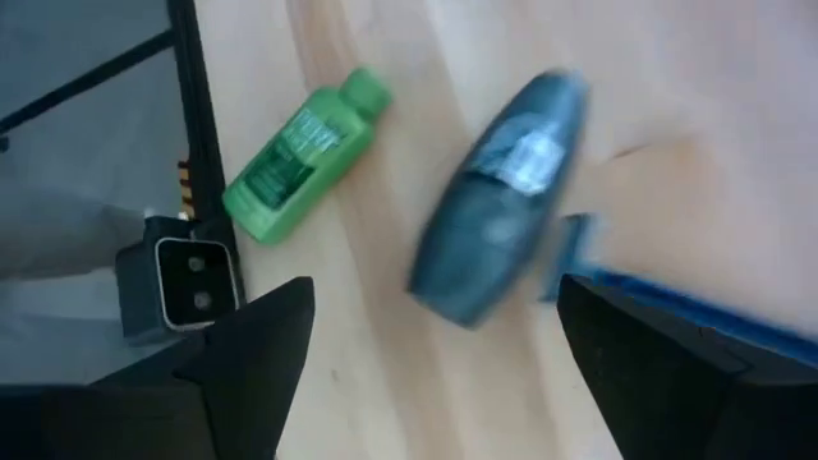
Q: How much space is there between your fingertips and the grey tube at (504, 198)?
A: 0.059 meters.
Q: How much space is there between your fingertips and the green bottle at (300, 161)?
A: 0.114 meters.
